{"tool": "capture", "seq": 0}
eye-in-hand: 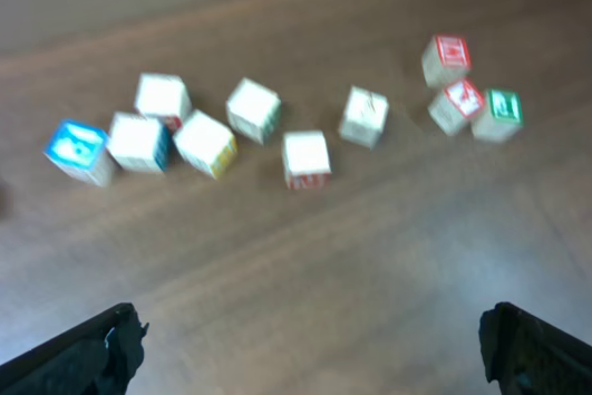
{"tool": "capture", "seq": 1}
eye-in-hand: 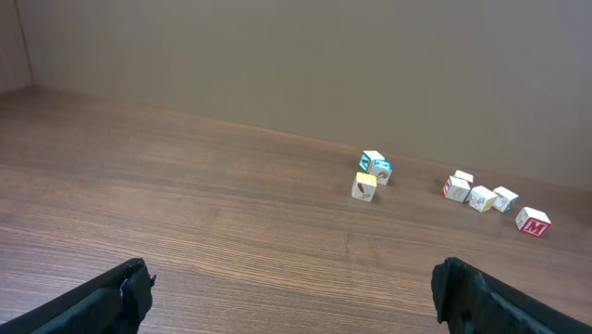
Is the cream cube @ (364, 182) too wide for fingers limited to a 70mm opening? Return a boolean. False
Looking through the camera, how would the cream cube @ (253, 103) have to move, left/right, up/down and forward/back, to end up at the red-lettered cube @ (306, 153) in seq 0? 41mm right, 40mm down, 10mm back
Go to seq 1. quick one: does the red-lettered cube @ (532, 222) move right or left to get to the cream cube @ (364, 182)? Left
